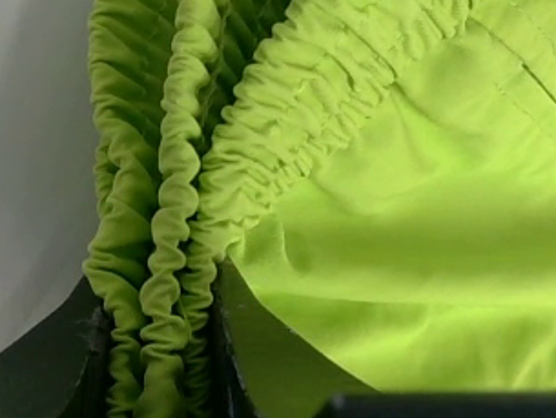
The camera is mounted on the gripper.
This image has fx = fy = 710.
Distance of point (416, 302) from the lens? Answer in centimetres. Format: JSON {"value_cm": 23.1}
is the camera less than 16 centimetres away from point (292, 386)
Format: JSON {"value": true}
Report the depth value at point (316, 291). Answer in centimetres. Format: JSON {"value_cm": 20.8}
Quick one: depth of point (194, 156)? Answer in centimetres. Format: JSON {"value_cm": 11.9}
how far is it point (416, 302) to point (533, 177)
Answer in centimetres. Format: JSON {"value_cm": 7.2}
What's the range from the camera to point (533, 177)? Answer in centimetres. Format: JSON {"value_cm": 26.5}
